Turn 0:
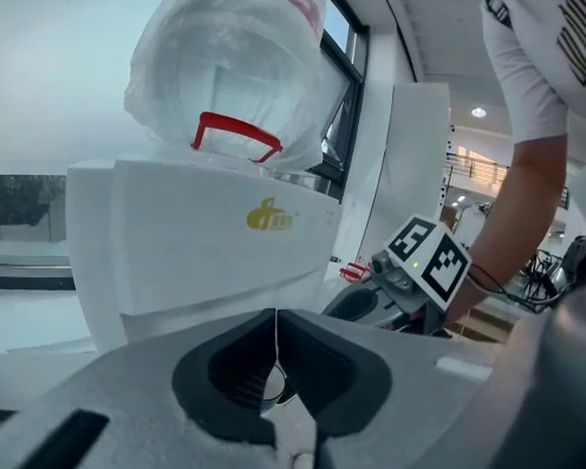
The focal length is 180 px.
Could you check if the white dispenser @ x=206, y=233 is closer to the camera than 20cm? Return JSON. {"result": true}
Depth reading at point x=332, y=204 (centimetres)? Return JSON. {"result_cm": 23.5}
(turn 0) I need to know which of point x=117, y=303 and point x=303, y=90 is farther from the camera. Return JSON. {"result": "point x=303, y=90"}
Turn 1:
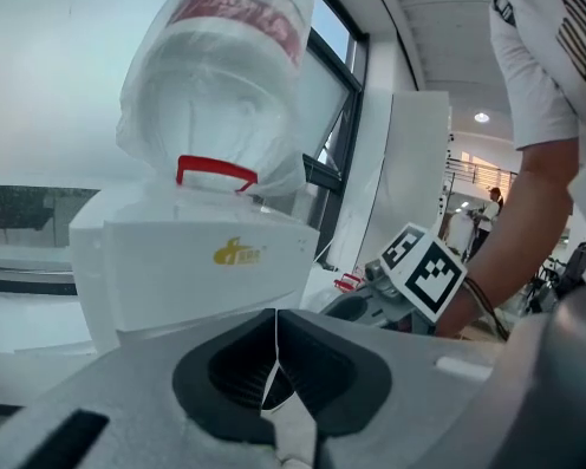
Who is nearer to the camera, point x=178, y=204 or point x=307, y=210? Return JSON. {"result": "point x=178, y=204"}
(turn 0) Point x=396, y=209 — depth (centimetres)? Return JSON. {"result_cm": 114.5}
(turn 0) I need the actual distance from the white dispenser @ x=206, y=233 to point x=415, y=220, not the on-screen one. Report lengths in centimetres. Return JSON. {"result_cm": 22.2}
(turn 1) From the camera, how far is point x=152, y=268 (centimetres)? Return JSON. {"result_cm": 11.9}
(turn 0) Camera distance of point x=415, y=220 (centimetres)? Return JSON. {"result_cm": 19.4}
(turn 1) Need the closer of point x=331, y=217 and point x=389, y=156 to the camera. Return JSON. {"result": "point x=389, y=156"}
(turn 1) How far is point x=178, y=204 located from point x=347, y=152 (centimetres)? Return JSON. {"result_cm": 141.8}
